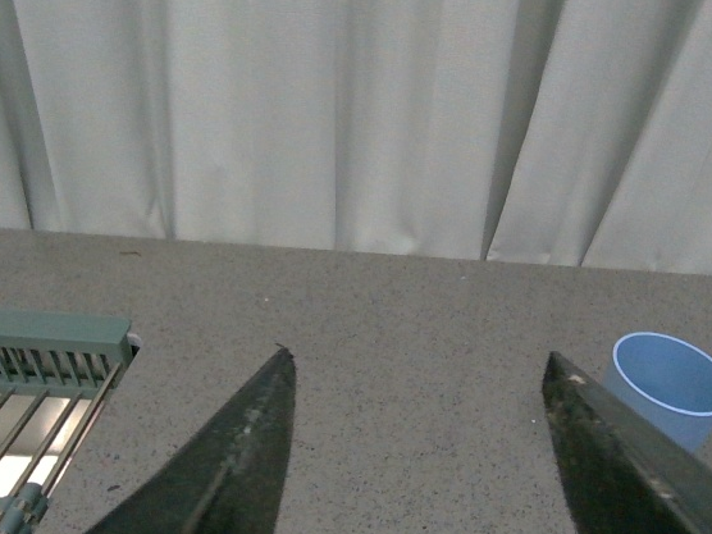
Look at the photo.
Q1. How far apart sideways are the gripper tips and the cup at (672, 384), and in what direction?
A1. Right: 0.228 m.

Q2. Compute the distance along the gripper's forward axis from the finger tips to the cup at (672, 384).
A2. 0.218 m.

